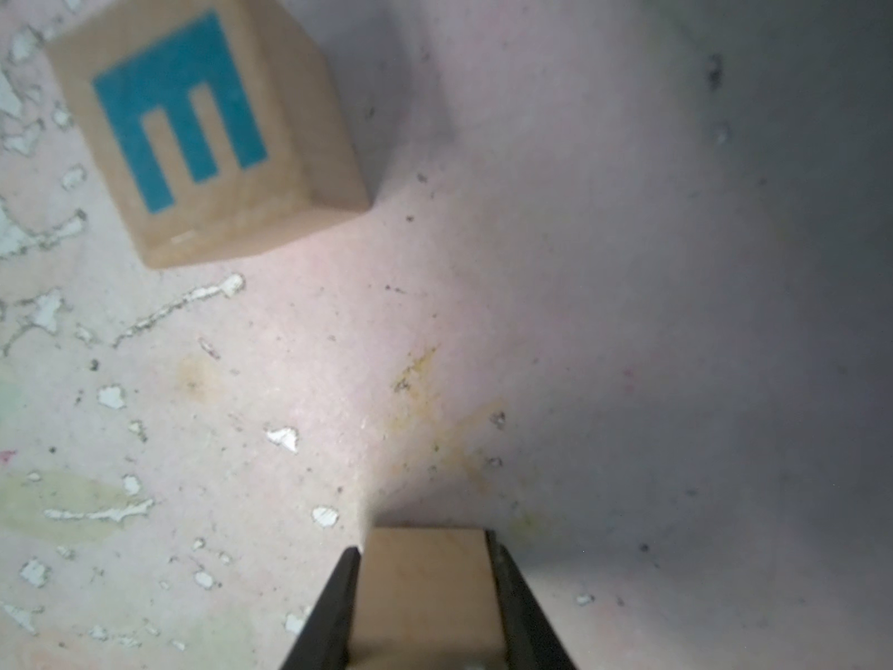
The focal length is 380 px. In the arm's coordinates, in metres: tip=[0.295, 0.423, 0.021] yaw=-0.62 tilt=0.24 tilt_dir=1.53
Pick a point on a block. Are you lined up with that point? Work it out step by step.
Block: at (427, 620)
Spot straight below the gripper: (433, 548)
Error right in the image ≈ 0.001 m
Error up in the image ≈ 0.007 m (as if seen from straight overhead; perspective puts the point's pixel below the landing spot)
Image right, in the arm's axes = (cos(yaw), sin(yaw)) = (cos(-0.62), sin(-0.62)) = (0.814, -0.581)
Image up, in the arm's axes = (-sin(yaw), cos(yaw)) = (0.581, 0.814)
Move = error right × image right + error up × image up = 0.001 × (0.814, -0.581) + 0.007 × (0.581, 0.814) = (0.005, 0.005) m
New position = tip + move = (0.295, 0.423) + (0.005, 0.005) = (0.300, 0.428) m
Length of the move = √(0.005² + 0.005²) = 0.007 m
Lined up (within 0.02 m)? 0.007 < 0.02, so yes
